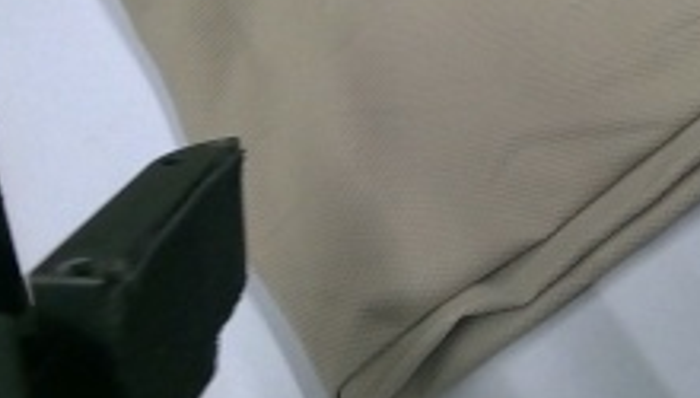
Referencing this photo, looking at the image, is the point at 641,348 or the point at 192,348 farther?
the point at 641,348

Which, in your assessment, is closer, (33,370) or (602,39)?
(33,370)

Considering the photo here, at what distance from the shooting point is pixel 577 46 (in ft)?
0.50

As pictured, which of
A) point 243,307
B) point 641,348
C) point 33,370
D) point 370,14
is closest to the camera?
point 33,370

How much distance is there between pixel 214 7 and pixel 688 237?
0.12 meters

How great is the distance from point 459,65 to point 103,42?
0.10 meters

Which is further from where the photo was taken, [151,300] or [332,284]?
[332,284]

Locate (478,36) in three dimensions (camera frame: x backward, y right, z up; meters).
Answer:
(-0.160, 0.031, 0.039)

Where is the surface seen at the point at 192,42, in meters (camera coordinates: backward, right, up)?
(-0.171, -0.038, 0.038)

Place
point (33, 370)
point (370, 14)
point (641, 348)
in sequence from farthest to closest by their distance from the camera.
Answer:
1. point (370, 14)
2. point (641, 348)
3. point (33, 370)

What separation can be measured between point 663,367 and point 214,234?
0.09 meters

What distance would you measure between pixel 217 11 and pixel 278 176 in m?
0.05

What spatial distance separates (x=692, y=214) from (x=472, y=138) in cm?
4.8

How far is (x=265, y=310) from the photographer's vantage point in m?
0.15

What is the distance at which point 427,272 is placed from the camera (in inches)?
5.28

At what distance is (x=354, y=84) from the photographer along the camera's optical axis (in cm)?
15.9

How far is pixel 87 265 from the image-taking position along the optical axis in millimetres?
69

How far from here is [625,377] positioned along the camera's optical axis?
0.410 feet

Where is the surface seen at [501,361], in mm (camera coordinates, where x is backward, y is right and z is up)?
(-132, 29, -30)

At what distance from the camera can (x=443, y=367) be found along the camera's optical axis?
0.13 metres

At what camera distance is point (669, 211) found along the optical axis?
13.4 cm

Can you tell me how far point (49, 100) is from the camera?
0.19 meters

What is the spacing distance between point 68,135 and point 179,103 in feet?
0.11
